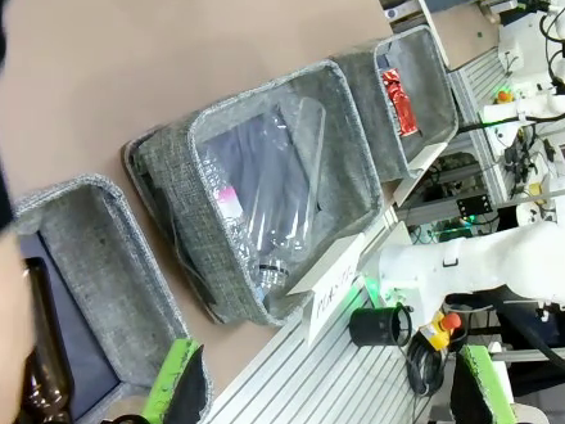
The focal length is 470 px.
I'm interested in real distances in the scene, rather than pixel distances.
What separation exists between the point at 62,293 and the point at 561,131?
114.25 inches

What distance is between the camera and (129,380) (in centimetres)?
40.3

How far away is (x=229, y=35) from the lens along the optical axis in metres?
0.59

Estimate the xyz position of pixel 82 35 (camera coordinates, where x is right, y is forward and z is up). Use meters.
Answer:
(-0.209, 0.436, 0.187)

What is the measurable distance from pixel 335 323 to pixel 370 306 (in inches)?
4.99

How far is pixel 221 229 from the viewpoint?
0.40 meters

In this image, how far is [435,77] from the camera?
87.5 centimetres

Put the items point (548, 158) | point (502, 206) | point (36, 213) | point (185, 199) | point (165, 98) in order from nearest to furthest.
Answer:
point (36, 213) < point (185, 199) < point (165, 98) < point (502, 206) < point (548, 158)

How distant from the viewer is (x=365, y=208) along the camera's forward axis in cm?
63.5

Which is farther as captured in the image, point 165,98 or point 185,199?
point 165,98

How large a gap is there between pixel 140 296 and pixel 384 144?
18.52 inches

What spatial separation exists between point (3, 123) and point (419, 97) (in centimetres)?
77.7

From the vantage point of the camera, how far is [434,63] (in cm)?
86.1

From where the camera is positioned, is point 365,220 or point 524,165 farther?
point 524,165

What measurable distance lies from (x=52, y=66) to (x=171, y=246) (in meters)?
0.22

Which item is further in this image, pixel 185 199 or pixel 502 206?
pixel 502 206

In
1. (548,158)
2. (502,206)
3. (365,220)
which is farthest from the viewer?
(548,158)

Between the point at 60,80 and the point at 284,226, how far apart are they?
1.063 feet

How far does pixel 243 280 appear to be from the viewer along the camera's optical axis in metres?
0.42

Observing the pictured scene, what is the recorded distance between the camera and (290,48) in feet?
2.24

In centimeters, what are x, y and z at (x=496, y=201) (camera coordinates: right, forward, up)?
(91.7, 186.1, 5.6)

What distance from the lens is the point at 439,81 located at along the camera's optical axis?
2.869 ft

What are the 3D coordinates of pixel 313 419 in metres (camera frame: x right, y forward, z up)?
(0.055, 0.783, -0.374)
